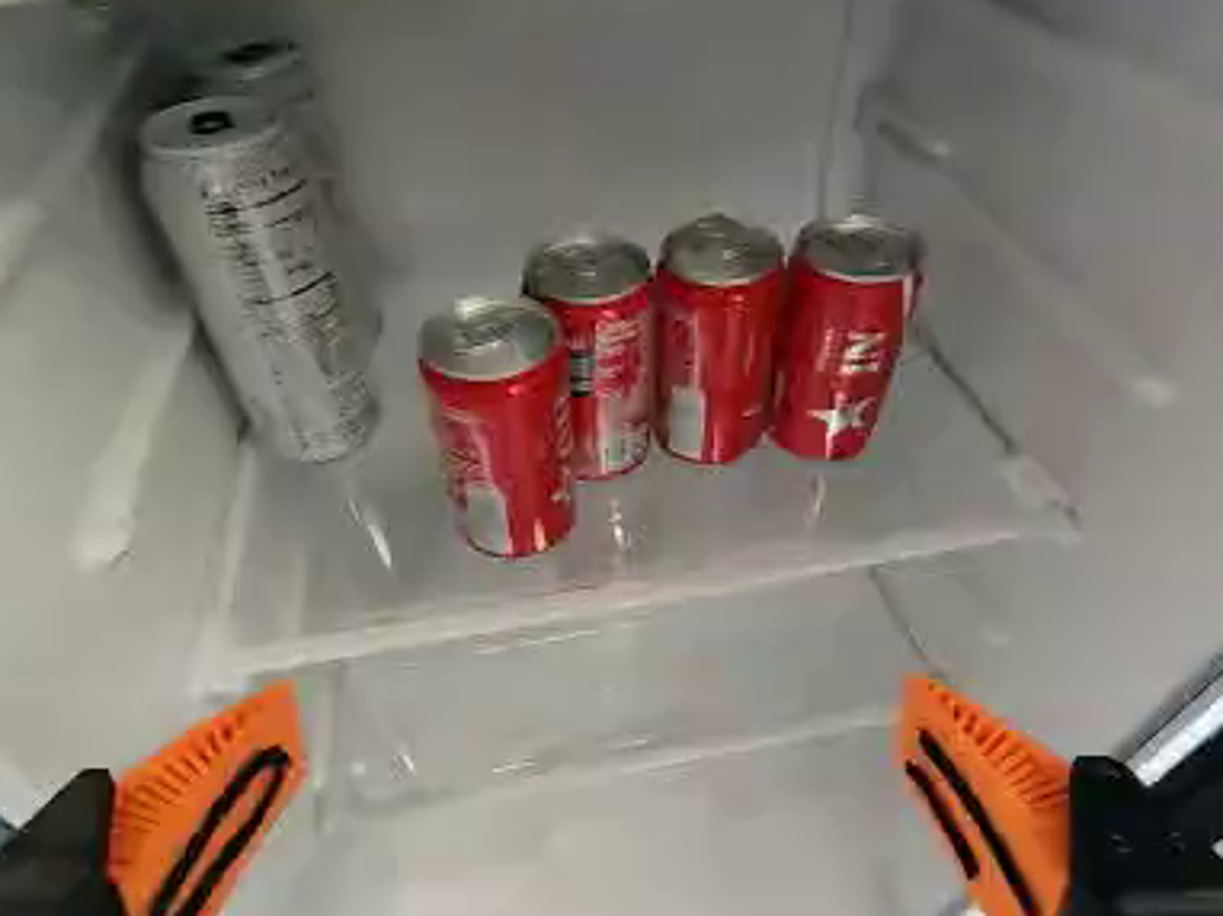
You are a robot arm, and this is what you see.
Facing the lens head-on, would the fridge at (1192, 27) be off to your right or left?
Left.
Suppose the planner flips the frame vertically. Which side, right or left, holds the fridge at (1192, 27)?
Right.
